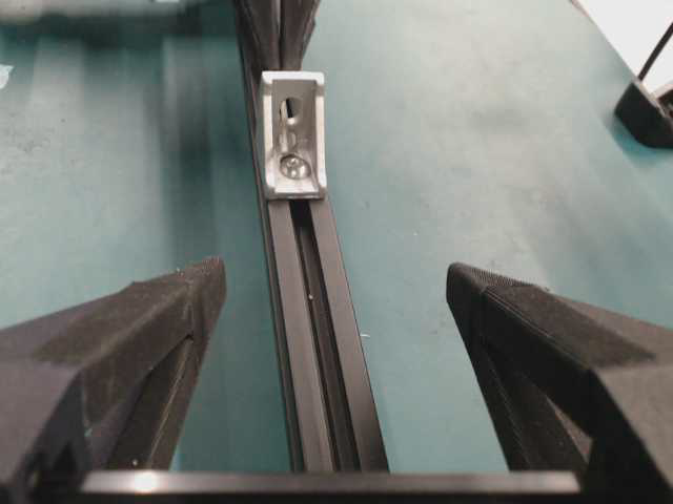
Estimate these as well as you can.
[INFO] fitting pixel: column 296, row 138
